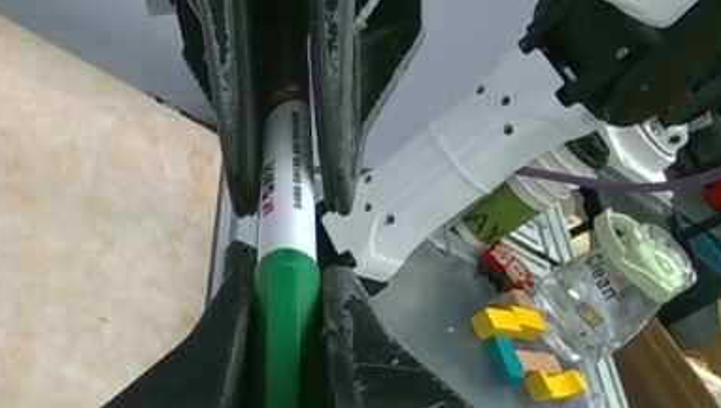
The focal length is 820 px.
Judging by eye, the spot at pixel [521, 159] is 574mm from the camera.
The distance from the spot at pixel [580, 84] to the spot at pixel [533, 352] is 494mm.
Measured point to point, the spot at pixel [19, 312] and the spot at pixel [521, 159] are 370mm apart.
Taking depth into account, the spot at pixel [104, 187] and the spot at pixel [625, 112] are 426mm apart.
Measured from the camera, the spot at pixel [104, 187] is 696mm away.
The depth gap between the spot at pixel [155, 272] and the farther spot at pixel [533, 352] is 285mm.
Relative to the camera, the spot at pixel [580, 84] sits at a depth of 536mm.
